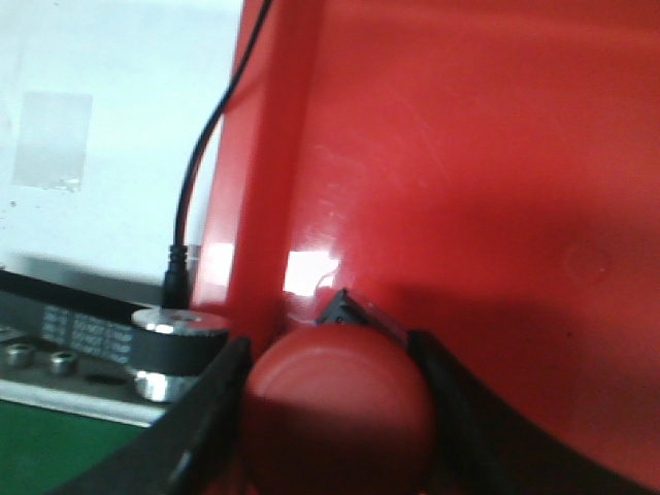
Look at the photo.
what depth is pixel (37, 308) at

Close to 15.0 centimeters.

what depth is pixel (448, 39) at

Close to 20.1 centimeters.

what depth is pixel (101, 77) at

Close to 21.6 centimeters.

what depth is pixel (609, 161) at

Close to 19.3 centimeters.

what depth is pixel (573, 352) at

Close to 19.2 centimeters.

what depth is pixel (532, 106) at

Close to 19.7 centimeters.

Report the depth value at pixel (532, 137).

Maybe 19.6 centimeters.

